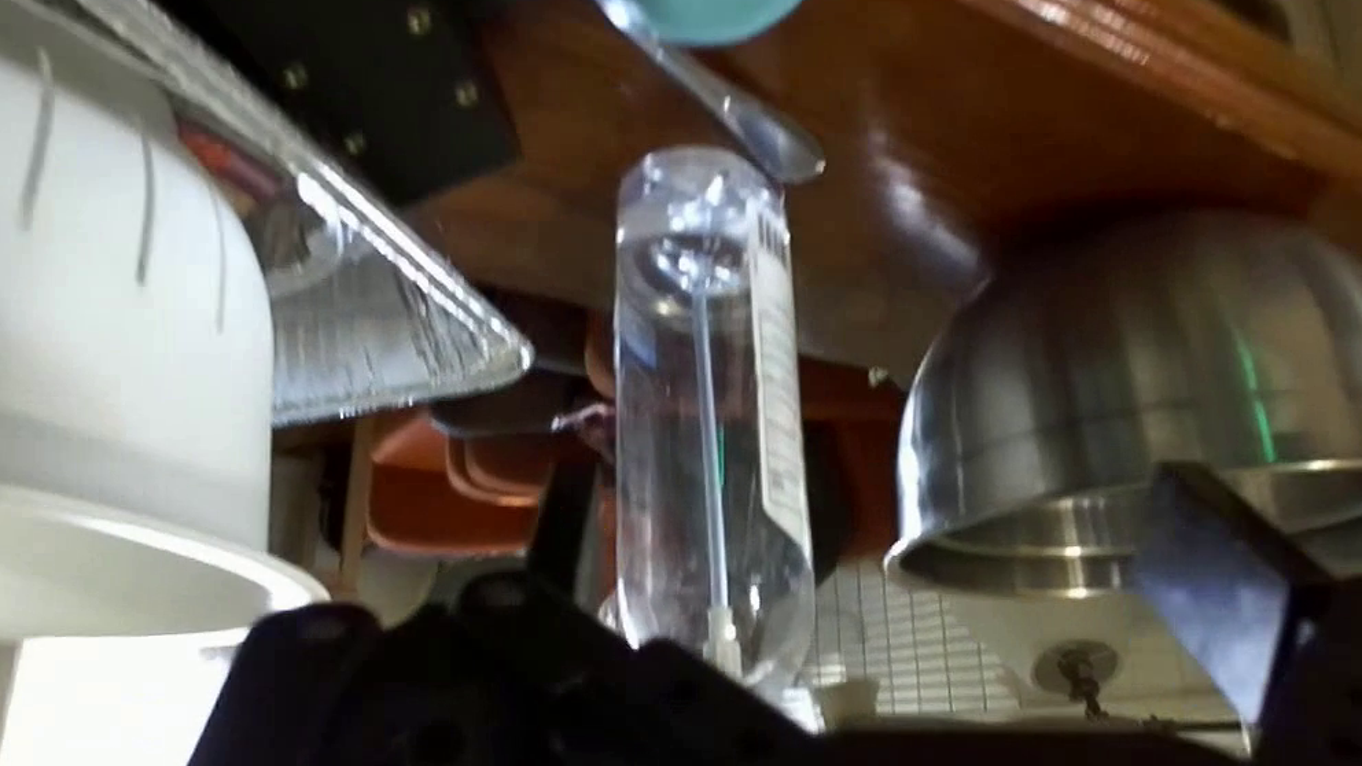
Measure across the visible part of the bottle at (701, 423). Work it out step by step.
Physical span ≈ 6.6 cm
Endpoints: (613, 424), (800, 422)
Span in pixels = √((800 - 613)² + (424 - 422)²) = 187 px
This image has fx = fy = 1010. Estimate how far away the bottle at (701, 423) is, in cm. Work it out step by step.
Depth = focal length · physical span / span in pixels = 1010 · 6.6 / 187 = 35.6 cm
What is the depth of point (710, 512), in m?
0.329
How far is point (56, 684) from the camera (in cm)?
365.5
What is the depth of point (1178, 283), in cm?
38.1
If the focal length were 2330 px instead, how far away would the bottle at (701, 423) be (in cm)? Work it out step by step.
Depth = focal length · physical span / span in pixels = 2330 · 6.6 / 187 = 82.2 cm
